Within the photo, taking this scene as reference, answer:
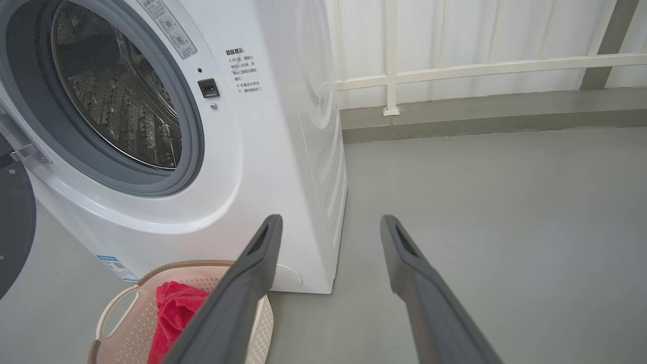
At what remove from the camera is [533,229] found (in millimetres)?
599

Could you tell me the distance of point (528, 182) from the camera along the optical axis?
2.441 feet

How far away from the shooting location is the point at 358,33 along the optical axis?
1.026 meters

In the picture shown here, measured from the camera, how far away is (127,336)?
450 mm

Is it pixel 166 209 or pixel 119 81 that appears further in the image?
pixel 119 81

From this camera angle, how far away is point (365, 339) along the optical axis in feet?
1.526

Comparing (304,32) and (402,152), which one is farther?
(402,152)

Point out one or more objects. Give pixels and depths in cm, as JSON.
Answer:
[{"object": "white railing", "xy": [455, 68], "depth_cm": 102.9}]

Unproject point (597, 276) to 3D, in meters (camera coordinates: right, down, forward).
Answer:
(0.556, 0.194, 0.471)

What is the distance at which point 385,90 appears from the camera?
1.142 metres

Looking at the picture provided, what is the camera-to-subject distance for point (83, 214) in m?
0.497

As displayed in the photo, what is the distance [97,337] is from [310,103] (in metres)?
0.540

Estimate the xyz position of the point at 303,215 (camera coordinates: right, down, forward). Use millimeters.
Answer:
(-30, 55, 399)

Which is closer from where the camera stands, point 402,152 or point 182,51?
point 182,51

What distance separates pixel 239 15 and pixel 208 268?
0.470 meters

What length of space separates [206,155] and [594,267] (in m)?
0.786

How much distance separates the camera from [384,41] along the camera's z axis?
102.9 centimetres

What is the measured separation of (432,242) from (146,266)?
0.700 metres
